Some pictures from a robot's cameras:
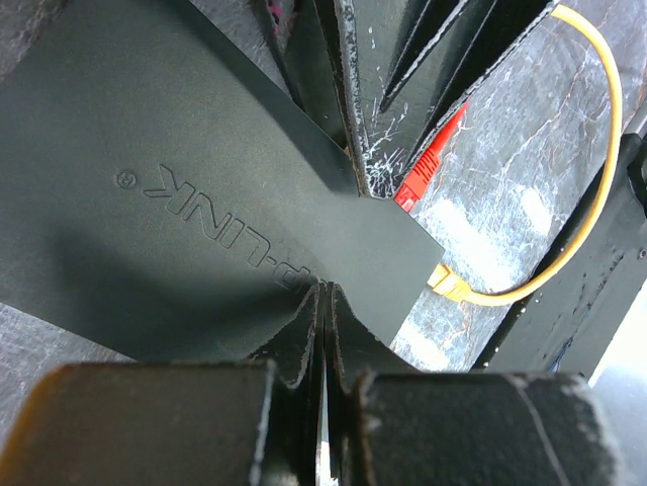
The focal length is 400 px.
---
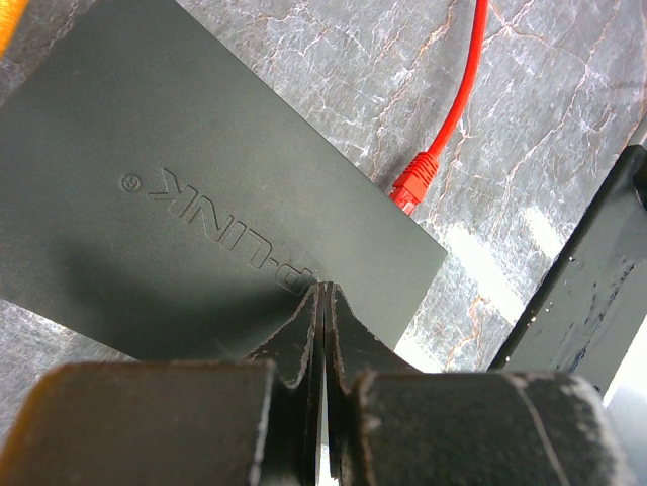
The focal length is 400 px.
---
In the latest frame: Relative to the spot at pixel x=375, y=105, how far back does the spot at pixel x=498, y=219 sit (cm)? by 4.8 cm
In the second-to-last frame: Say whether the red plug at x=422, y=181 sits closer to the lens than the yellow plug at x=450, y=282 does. Yes.
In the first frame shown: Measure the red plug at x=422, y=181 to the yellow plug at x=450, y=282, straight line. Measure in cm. Close to 6.7 cm.
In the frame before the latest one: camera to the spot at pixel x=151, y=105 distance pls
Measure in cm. 11.6 cm, roughly.
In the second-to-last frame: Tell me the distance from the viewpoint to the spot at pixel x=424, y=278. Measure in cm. The spot at pixel x=424, y=278 sits about 17.9 cm away.
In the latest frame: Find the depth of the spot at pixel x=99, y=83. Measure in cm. Estimated at 11.4 cm.
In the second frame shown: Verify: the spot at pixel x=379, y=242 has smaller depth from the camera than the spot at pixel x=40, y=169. No.
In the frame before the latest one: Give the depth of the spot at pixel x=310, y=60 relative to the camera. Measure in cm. It's 14.4 cm away.
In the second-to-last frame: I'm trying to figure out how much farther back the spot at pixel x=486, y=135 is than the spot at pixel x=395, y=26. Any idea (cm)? Roughly 11.8 cm.
